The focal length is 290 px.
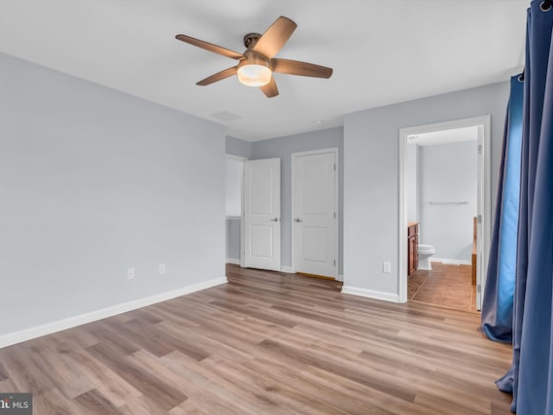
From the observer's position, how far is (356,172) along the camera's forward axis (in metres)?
3.88

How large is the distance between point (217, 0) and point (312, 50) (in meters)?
0.88

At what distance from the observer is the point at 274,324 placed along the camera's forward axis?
293 centimetres

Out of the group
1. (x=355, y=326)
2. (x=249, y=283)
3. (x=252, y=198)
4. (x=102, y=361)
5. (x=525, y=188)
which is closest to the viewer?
(x=525, y=188)

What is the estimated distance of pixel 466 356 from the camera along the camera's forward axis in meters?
2.30

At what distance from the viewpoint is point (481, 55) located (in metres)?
2.48

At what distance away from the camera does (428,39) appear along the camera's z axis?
2256 millimetres

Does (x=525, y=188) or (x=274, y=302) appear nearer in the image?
(x=525, y=188)

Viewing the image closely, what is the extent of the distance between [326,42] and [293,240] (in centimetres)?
347

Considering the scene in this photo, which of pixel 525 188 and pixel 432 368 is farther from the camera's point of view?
pixel 432 368

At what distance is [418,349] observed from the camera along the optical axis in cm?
240

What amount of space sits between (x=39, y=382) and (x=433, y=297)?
159 inches

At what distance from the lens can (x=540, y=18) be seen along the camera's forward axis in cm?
129

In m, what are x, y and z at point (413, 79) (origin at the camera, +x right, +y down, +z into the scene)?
(1.38, -1.29, 2.92)

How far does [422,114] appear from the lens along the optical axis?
3.43 m

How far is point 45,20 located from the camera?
2.06m

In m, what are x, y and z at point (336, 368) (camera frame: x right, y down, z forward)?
(0.44, 1.17, 2.11)

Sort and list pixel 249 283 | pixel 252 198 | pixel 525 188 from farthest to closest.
pixel 252 198, pixel 249 283, pixel 525 188

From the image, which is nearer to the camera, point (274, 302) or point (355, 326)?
point (355, 326)

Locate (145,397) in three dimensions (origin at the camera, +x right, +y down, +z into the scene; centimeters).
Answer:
(-82, 119, 181)

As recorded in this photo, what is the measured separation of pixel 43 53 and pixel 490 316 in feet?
15.1

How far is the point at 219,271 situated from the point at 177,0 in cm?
349

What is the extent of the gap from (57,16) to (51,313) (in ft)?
8.18
